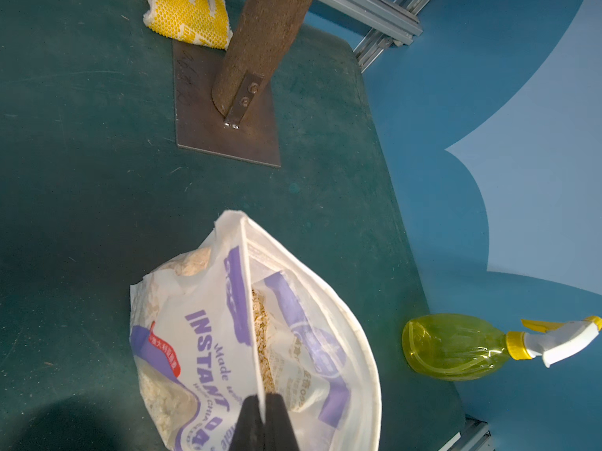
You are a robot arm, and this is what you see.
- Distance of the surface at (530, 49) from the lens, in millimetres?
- Somewhere near 429 millimetres.
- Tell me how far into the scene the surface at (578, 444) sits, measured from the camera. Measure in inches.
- Depth: 16.3 inches.
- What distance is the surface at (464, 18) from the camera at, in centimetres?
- 48.0 centimetres from the camera.
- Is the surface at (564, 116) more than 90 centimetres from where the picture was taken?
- No.
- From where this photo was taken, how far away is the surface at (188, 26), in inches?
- I'd say 12.8 inches.
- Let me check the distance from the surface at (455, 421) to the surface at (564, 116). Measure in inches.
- approx 17.4 inches
